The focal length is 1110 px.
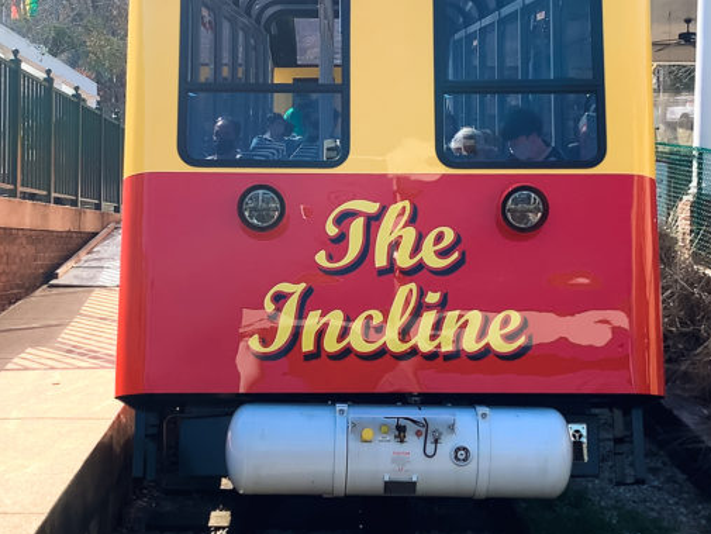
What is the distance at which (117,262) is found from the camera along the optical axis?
1192 centimetres

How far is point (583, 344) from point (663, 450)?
279 centimetres

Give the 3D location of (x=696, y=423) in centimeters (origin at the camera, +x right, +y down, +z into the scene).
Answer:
(207, 95, 671)

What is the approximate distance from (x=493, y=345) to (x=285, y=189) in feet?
3.53

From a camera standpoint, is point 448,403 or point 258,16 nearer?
point 448,403

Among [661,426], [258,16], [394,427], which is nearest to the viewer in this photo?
[394,427]

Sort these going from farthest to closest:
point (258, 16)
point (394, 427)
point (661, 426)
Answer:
point (661, 426), point (258, 16), point (394, 427)

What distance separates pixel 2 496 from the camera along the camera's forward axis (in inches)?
182

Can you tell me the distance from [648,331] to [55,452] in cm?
276

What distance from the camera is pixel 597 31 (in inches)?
185

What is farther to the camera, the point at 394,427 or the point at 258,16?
the point at 258,16

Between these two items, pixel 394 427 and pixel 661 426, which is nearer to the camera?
pixel 394 427

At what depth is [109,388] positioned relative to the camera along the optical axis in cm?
691

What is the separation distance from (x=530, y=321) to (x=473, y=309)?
242 mm

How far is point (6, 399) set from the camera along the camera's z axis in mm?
6592

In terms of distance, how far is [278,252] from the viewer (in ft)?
15.1

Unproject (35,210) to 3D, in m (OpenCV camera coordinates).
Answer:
(-2.95, -0.52, 10.42)

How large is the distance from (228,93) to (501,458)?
74.0 inches

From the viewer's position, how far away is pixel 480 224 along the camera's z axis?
15.2 feet

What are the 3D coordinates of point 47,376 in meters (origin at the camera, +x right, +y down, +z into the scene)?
(-1.97, 0.70, 7.22)

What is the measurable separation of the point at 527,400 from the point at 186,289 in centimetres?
148

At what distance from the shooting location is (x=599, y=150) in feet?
15.3

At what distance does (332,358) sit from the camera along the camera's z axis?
4586mm
